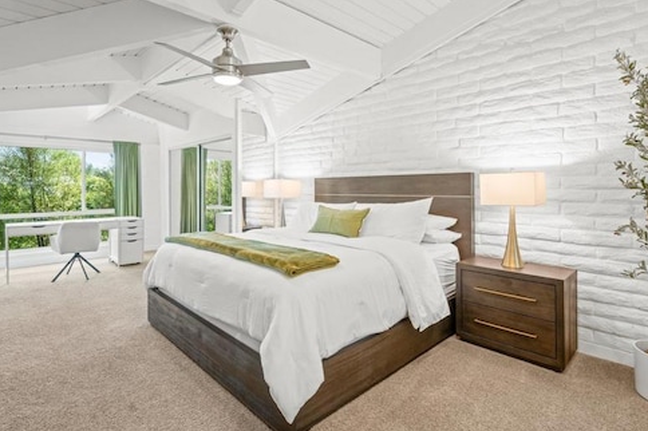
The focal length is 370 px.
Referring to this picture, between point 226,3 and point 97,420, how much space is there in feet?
8.69

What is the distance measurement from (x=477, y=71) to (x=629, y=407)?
8.64 ft

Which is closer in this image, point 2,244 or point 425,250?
point 425,250

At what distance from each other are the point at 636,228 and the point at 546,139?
0.92m

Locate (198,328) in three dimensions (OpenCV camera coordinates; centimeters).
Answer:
(-84, 75, 246)

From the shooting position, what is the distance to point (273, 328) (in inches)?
71.6

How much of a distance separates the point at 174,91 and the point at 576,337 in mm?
5387

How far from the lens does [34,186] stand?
233 inches

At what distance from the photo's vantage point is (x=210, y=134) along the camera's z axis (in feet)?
19.2

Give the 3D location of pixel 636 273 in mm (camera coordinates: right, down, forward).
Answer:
(2118, 387, 2628)

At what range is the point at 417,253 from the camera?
110 inches

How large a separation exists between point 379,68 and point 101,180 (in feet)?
18.1

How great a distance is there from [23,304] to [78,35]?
295 centimetres

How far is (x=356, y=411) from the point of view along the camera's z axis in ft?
6.88

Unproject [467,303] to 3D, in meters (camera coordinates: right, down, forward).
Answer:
(1.12, 0.68, 2.97)

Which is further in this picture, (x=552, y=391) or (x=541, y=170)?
(x=541, y=170)

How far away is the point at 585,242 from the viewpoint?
9.32ft

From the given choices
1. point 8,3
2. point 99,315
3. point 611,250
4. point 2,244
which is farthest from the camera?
point 2,244

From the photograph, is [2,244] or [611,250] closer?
[611,250]

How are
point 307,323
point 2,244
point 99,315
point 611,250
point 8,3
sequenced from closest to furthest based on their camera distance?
point 307,323 → point 8,3 → point 611,250 → point 99,315 → point 2,244

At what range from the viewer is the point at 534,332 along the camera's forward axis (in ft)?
8.69

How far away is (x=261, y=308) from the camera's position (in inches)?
76.5

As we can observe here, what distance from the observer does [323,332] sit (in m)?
1.96
